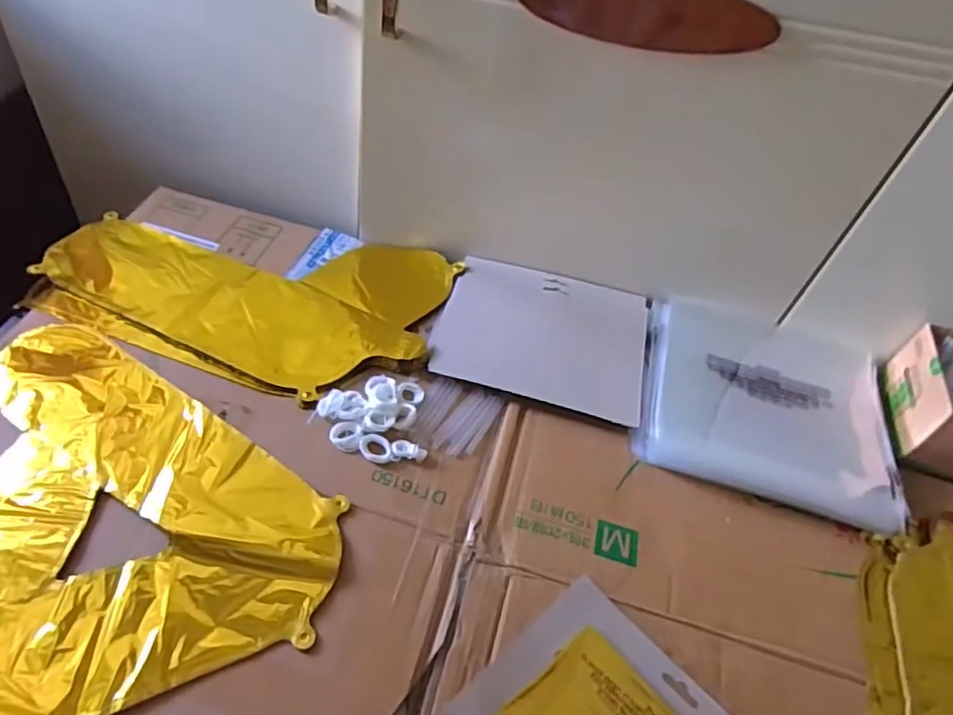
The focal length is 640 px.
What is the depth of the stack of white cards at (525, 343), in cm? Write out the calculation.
Opposite edges: (430, 330), (643, 390)
Physical span ≈ 21.9 cm
Apparent span = √((643 − 430)² + (390 − 330)²) = 221 px
Depth = focal length × physical span / apparent span = 640 × 21.9 / 221 = 63.4 cm
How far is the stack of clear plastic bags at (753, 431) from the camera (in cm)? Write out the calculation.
Opposite edges: (643, 393), (900, 473)
Physical span ≈ 25.0 cm
Apparent span = √((900 − 643)² + (473 − 393)²) = 269 px
Depth = focal length × physical span / apparent span = 640 × 25.0 / 269 = 59.5 cm
